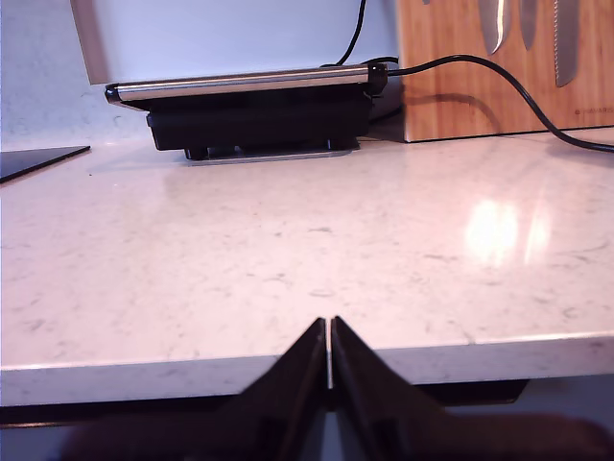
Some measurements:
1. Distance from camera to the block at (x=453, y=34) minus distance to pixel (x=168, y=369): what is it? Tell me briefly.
The block at (x=453, y=34) is 374 mm farther back.
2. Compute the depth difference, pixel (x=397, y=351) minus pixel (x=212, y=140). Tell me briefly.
That's about -344 mm.
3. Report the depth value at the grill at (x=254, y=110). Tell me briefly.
About 495 mm.
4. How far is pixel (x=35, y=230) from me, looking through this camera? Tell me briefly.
About 343 mm.
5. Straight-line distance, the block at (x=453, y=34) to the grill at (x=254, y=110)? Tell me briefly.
Around 269 mm, point to point.
